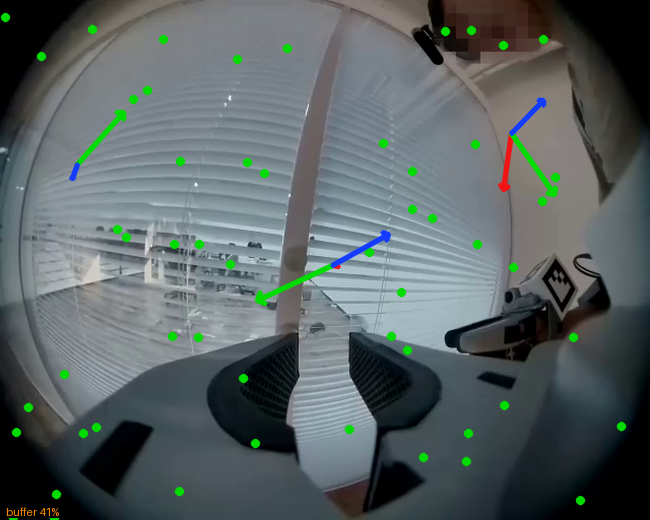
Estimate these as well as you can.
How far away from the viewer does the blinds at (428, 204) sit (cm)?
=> 30.0 centimetres, roughly.
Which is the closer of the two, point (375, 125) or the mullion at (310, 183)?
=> That would be the mullion at (310, 183).
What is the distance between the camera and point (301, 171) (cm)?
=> It's about 18.5 centimetres away.
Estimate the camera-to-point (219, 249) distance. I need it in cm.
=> Point (219, 249) sits about 17.5 centimetres away.
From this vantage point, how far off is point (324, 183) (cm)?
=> Looks like 22.4 centimetres.
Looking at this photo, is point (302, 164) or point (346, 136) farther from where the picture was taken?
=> Point (346, 136) is deeper.
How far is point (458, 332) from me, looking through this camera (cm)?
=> It's roughly 16.6 centimetres from the lens.
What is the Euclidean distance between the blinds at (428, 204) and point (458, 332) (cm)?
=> ~27.0 centimetres
